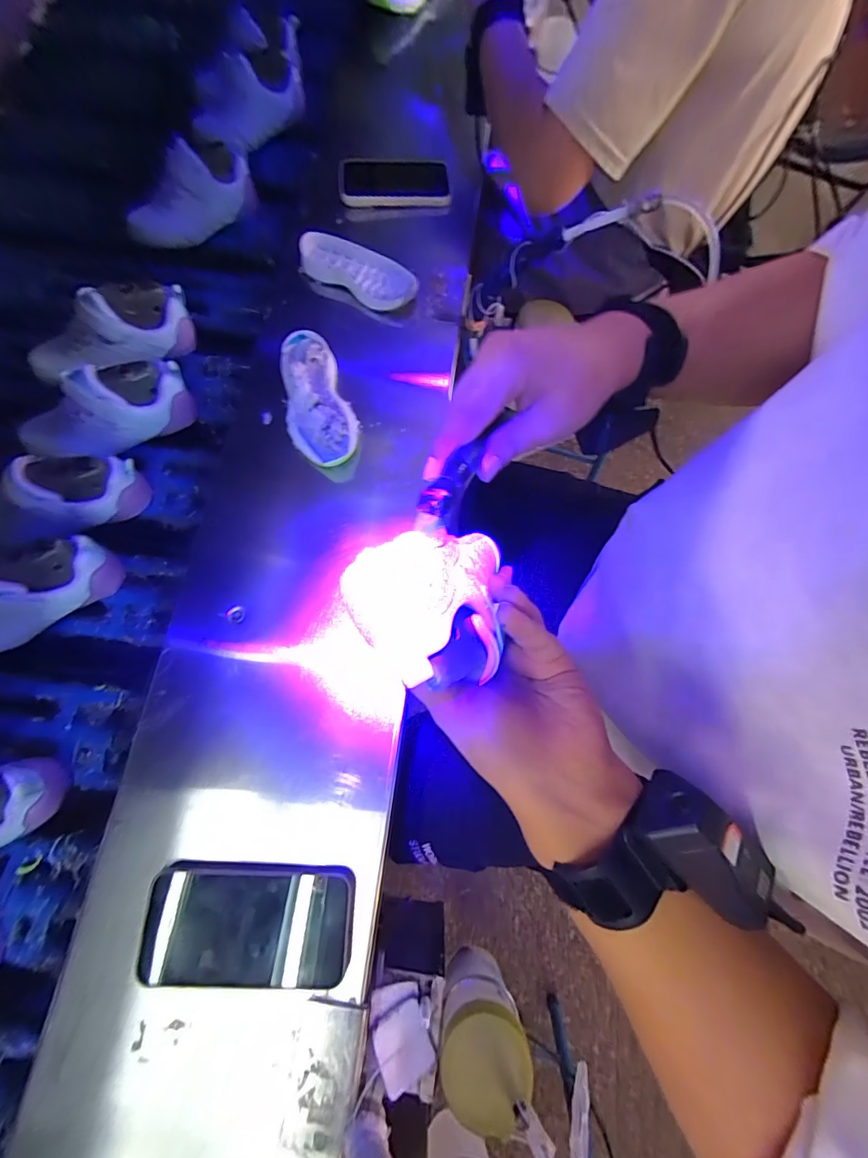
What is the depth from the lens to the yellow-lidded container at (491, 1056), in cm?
39.6
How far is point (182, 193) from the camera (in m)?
0.54
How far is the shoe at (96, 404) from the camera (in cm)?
48.2
